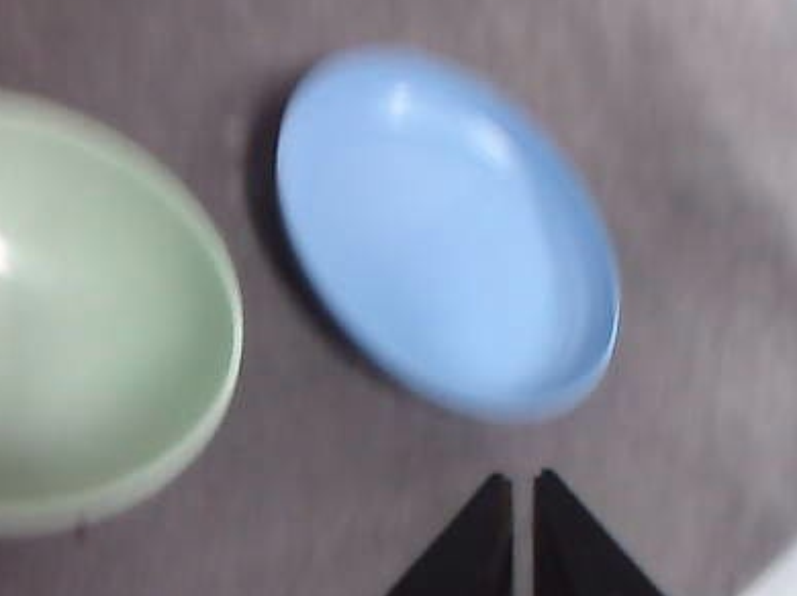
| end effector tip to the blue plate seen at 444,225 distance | 14.0 inches |
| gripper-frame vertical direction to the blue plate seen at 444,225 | down |
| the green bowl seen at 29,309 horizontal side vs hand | left |
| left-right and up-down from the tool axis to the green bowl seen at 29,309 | left 6.6 inches, down 1.9 inches |
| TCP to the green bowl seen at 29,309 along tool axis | 7.4 inches |
